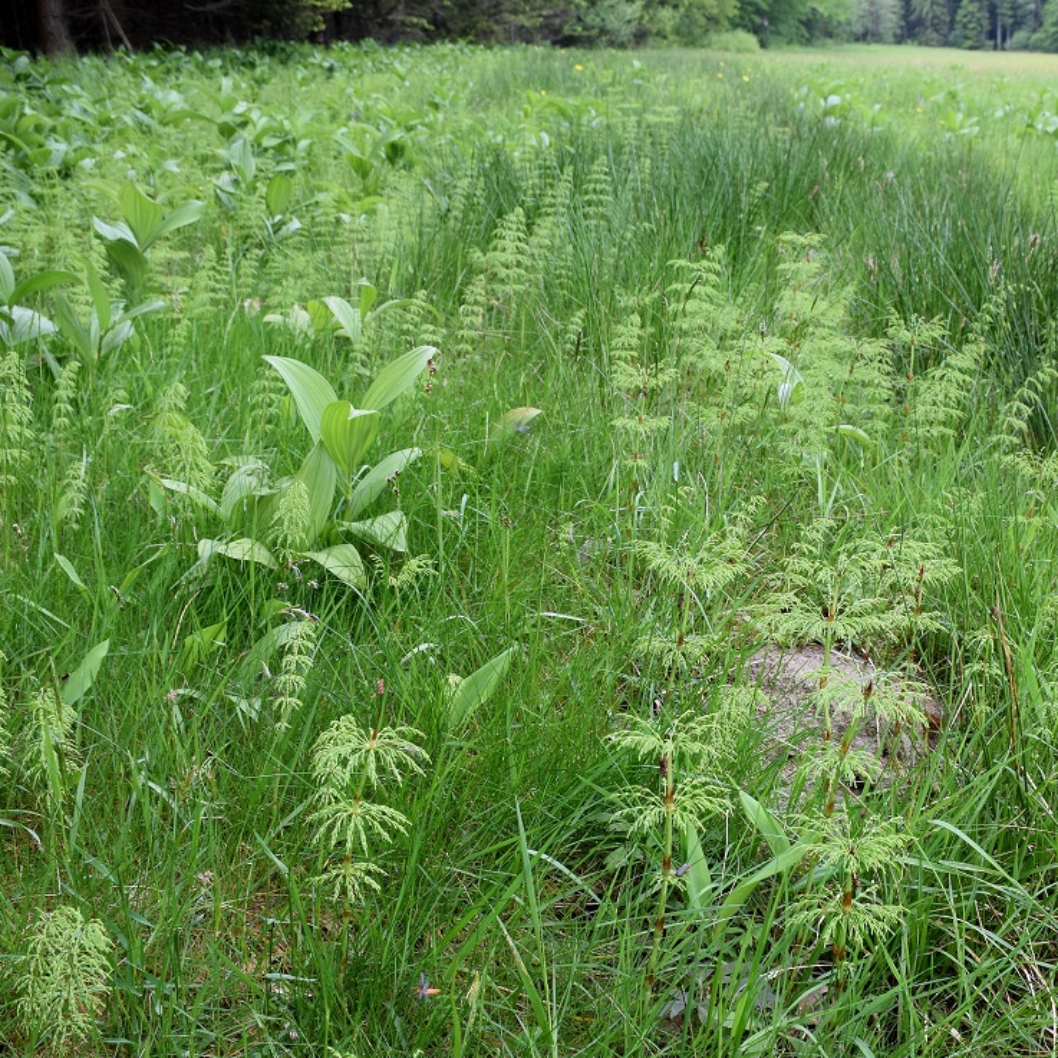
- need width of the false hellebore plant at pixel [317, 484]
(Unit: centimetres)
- About 44.9 cm.
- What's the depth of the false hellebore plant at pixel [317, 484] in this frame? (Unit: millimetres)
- The false hellebore plant at pixel [317, 484] sits about 1671 mm away.
